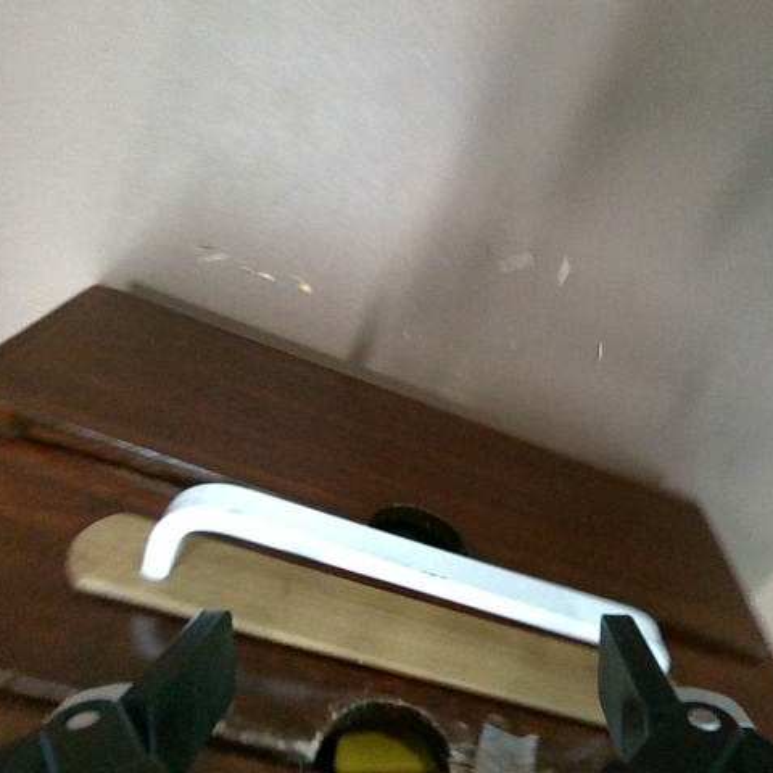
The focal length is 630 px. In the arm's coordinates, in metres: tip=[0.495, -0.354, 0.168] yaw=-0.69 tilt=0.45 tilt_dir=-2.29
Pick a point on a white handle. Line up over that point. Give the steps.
White handle: pixel (396, 556)
Spot straight below the gripper: (421, 587)
Gap right in the image ≈ -0.007 m
Gap up in the image ≈ 0.008 m
Image right, in the arm's axes = (cos(yaw), sin(yaw)) = (cos(-0.69), sin(-0.69)) = (0.771, -0.637)
Image up, in the arm's axes = (-sin(yaw), cos(yaw)) = (0.637, 0.771)
Move = gap right × image right + gap up × image up = -0.007 × (0.771, -0.637) + 0.008 × (0.637, 0.771) = (0.000, 0.011) m
Target = tip + move = (0.495, -0.354) + (0.000, 0.011) = (0.495, -0.343) m
Distance to move = √(0.000² + 0.011²) = 0.011 m
Lined up to begin with (within 0.02 m)? 0.011 < 0.02, so yes
